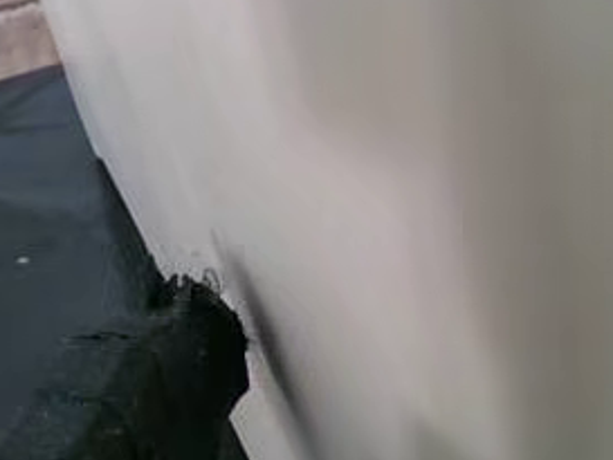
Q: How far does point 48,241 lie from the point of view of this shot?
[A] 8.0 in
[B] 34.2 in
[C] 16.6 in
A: [C] 16.6 in
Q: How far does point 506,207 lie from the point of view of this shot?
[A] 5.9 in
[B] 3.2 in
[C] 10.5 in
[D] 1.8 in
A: [D] 1.8 in
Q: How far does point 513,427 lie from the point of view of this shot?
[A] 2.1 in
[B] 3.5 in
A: [A] 2.1 in
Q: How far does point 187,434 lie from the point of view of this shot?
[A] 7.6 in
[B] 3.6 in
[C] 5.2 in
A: [B] 3.6 in
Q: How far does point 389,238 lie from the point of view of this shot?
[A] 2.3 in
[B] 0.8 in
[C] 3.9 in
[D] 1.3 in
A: [A] 2.3 in
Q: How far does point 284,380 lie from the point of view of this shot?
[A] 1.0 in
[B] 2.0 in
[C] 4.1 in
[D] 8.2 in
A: [C] 4.1 in
